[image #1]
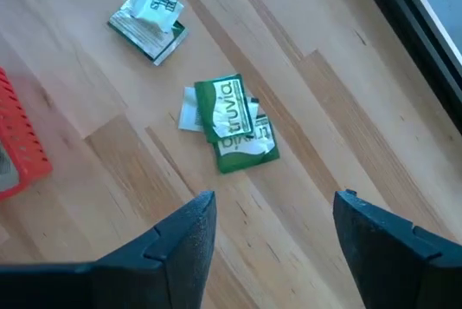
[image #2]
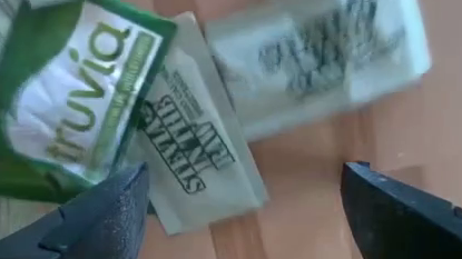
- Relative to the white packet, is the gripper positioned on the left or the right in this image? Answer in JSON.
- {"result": "left"}
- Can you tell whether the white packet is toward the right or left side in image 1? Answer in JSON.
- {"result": "left"}
